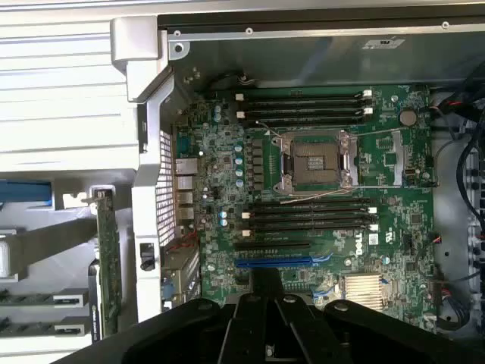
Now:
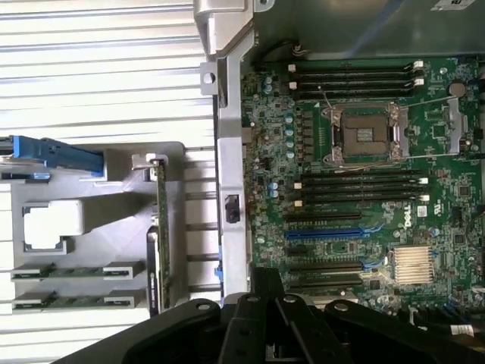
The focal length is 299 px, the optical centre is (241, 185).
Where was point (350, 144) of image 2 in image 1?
[300, 172]
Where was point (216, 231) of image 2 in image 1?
hidden
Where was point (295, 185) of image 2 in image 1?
[243, 215]
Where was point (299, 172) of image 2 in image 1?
[249, 200]
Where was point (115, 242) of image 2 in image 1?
[69, 268]
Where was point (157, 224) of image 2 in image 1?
[98, 257]
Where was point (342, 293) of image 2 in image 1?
hidden
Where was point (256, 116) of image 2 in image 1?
[206, 144]
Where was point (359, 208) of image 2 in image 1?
[310, 237]
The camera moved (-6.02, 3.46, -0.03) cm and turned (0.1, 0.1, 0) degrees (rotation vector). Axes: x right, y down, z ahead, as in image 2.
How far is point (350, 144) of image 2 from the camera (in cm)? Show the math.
In image 1: (300, 172)
Lens distortion: small
Corrected for the turn = (300, 172) rotated by (-0.1, -0.1, 0) degrees = (299, 173)
Disparity in x = 299 − 350 = -51 px
Pixels from centre = 299 − 241 = 58 px
Depth = (focal length × move right − pixels from centre × move ahead) / disparity = (299 × (-6.02) − 58 × (-0.03)) / (-51) = (-1799.98 − (-1.74)) / (-51) = -1798.24 / (-51) = 35.3 cm
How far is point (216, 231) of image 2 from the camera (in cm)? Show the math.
In image 1: hidden, so can't triangulate
Depth by eye ≈ 38.2 cm
